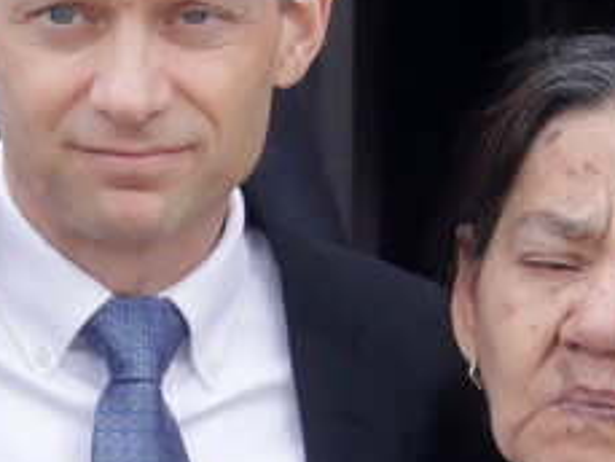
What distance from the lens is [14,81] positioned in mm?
4937

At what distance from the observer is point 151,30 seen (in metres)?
4.90

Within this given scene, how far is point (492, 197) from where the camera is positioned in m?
5.03

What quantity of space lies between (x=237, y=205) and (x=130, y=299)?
1.00 ft

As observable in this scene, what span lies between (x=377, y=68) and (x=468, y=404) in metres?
2.75

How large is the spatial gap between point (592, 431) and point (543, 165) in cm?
30

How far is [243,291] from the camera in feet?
17.1

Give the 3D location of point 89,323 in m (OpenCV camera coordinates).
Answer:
(-0.21, 0.09, 4.99)

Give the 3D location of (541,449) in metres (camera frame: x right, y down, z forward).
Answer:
(0.21, 0.20, 4.78)

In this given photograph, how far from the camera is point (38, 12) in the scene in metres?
4.93

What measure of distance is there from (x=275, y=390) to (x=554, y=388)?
41 cm

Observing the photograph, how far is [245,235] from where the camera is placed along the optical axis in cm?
534

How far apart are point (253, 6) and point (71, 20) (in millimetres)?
183

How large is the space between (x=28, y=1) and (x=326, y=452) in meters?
0.52

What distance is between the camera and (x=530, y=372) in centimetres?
479

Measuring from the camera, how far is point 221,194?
16.5 ft

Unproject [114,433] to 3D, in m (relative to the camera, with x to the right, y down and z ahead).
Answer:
(-0.18, 0.19, 4.88)

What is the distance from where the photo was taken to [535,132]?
196 inches
